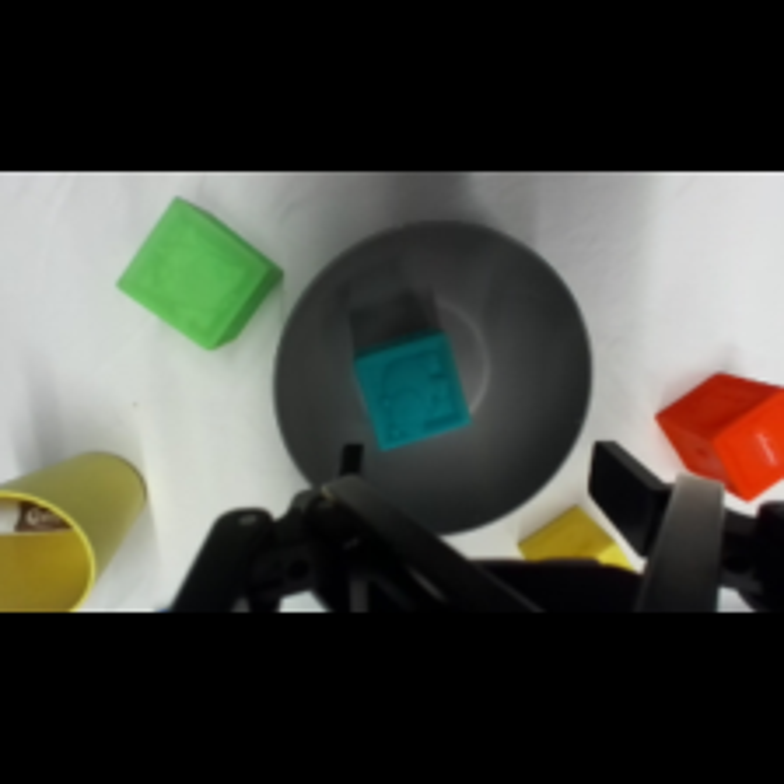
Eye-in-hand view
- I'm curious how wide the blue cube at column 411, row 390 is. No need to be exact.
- Approximately 5 cm.
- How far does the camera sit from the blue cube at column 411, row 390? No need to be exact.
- Approximately 24 cm.
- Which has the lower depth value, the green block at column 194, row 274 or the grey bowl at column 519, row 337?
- The green block.
